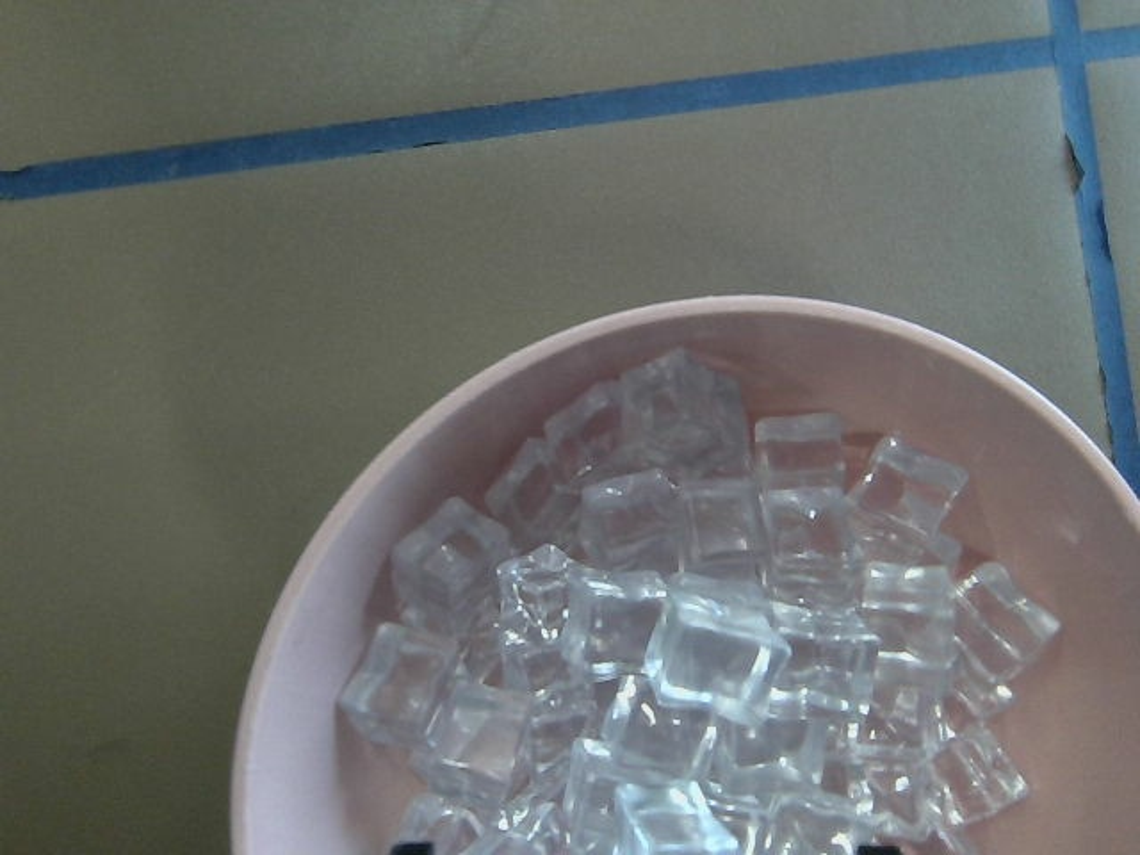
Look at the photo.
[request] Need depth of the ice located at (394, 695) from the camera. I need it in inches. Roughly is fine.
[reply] 8 in
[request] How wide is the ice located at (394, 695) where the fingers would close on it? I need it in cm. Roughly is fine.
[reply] 2 cm
